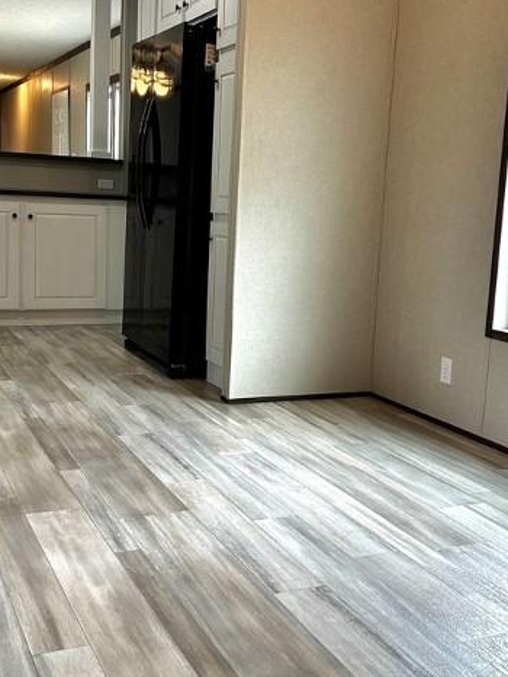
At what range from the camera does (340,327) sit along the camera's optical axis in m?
3.74

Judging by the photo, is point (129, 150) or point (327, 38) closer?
point (327, 38)

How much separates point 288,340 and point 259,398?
304 millimetres

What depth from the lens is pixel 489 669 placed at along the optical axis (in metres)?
1.63

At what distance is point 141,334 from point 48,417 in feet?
4.27

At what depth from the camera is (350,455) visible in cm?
294

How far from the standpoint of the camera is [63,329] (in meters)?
5.20

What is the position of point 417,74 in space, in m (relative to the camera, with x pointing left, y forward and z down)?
(-0.72, 3.46, -1.17)

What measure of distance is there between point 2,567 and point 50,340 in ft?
9.82

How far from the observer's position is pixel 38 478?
8.19 ft

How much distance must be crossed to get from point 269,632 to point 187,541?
0.48 meters

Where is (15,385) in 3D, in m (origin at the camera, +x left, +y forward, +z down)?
(1.13, 3.63, 0.22)

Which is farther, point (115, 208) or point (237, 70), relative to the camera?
point (115, 208)

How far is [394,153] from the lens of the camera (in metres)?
3.63

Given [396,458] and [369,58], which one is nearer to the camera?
[396,458]

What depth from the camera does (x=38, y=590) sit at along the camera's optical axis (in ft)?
5.91

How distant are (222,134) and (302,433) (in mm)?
1434

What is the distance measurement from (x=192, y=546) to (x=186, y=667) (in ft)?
1.78

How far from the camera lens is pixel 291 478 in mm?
2658

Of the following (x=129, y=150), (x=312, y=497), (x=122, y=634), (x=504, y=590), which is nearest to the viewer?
(x=122, y=634)

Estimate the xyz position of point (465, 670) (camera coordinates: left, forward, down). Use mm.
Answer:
(-427, 1615, 672)

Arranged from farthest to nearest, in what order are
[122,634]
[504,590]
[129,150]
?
[129,150] > [504,590] > [122,634]

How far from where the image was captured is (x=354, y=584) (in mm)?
1943
